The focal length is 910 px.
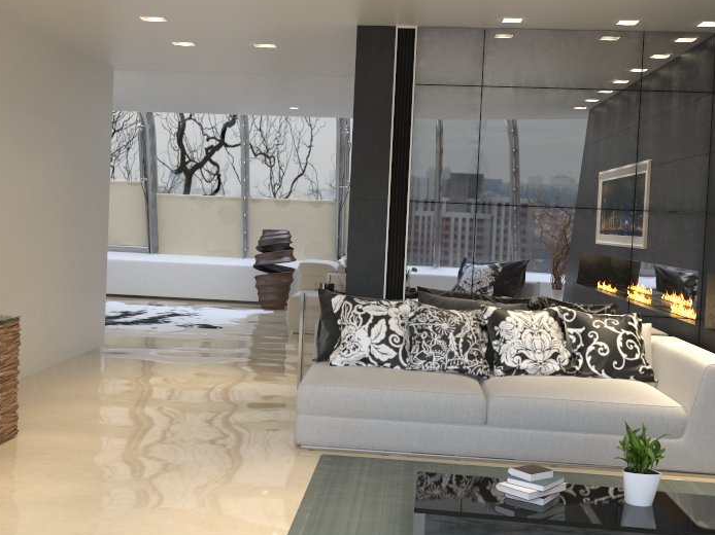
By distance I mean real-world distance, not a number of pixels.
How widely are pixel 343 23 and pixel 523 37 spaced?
4.39ft

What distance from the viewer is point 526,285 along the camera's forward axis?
6.90m

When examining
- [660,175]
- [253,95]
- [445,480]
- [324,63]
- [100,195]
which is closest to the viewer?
[445,480]

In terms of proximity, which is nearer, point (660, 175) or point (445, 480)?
point (445, 480)

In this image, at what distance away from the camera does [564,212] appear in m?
6.86

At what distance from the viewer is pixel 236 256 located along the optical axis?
1517cm

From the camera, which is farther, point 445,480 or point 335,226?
point 335,226

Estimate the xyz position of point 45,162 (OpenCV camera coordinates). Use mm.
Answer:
(-2689, -911, 7737)

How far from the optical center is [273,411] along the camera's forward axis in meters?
6.73

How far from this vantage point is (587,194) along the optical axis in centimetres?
684

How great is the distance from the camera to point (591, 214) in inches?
270

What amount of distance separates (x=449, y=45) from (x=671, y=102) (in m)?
1.66

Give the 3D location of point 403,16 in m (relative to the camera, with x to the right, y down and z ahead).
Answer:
(0.33, -1.80, 6.54)

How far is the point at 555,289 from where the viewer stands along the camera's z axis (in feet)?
22.6

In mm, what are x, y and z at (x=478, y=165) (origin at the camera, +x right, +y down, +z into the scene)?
(901, -766, 6872)

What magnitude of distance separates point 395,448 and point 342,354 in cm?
80

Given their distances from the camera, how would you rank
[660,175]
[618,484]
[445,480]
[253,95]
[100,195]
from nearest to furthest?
[445,480]
[618,484]
[660,175]
[100,195]
[253,95]

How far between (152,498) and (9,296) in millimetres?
3282

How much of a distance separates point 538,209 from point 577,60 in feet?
3.71

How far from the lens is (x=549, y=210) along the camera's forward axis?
22.5 feet

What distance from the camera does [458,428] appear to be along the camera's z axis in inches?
219

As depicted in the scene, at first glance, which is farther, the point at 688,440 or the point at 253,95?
the point at 253,95

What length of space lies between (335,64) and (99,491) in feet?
17.0
